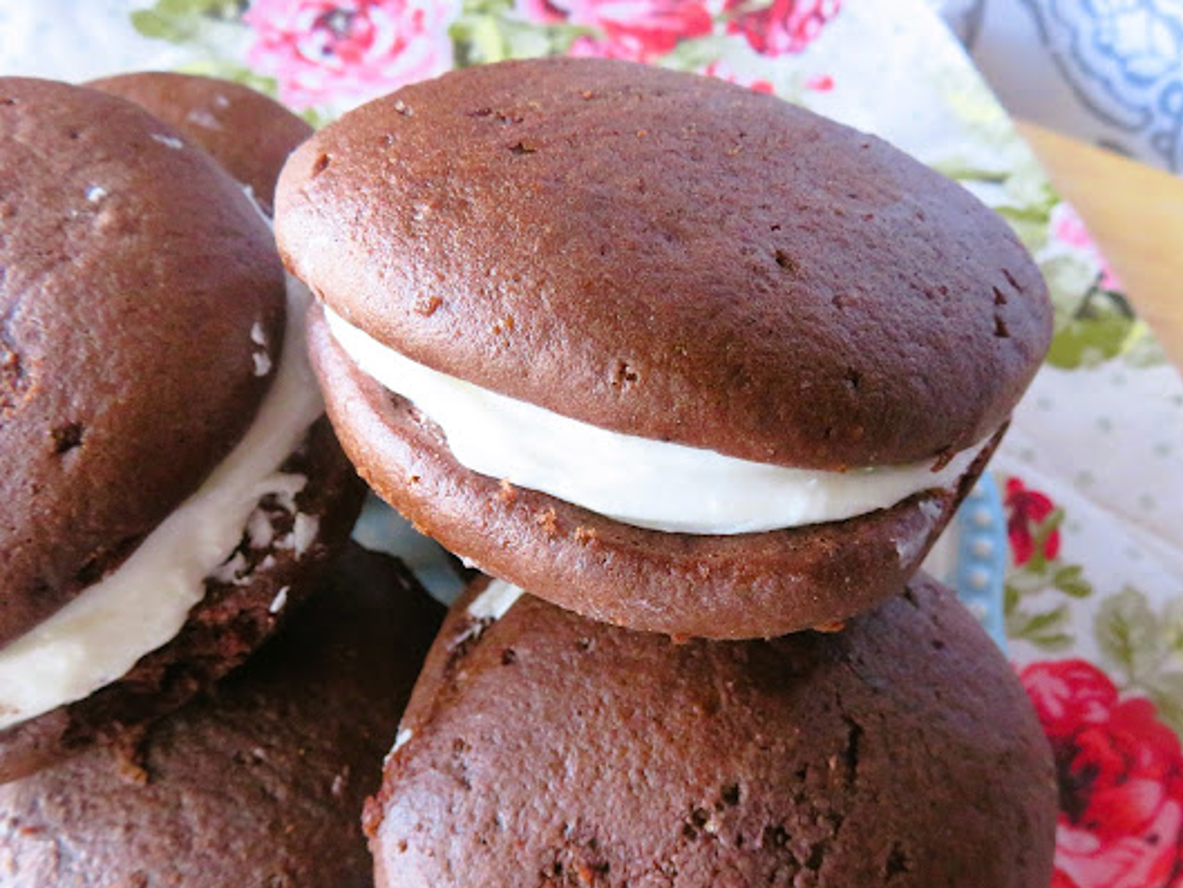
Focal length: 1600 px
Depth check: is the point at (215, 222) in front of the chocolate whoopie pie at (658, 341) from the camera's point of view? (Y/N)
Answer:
N
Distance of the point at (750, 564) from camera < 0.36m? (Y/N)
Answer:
Y
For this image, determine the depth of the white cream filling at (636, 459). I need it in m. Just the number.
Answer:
0.150
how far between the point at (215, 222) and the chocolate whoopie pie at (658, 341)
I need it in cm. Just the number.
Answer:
6.3
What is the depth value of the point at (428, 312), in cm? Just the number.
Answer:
14.8
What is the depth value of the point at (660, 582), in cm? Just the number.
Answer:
15.5
